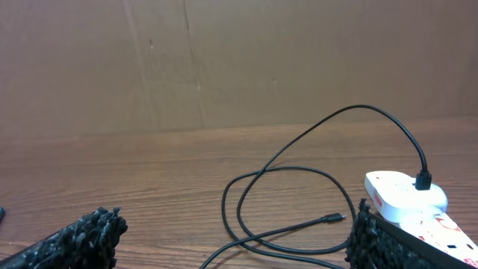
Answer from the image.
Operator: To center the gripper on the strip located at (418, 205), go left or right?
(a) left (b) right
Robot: (b)
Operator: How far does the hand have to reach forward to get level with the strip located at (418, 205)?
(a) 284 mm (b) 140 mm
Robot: (b)
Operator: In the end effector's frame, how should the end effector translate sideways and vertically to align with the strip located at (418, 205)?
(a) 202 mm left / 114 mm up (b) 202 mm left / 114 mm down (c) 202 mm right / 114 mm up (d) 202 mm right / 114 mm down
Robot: (d)
